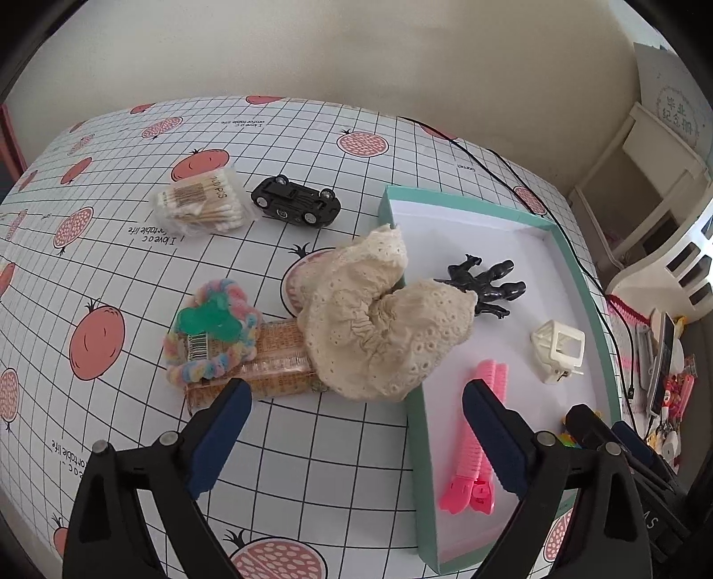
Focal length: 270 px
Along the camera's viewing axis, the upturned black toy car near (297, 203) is 20.4 centimetres out.
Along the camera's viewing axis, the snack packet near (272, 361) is 14.6 centimetres out.
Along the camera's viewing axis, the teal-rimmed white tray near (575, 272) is 23.9 centimetres out.
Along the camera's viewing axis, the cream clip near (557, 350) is 18.7 centimetres out.
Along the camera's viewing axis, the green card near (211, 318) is 13.8 centimetres out.
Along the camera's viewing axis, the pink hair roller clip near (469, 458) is 13.8 centimetres out.
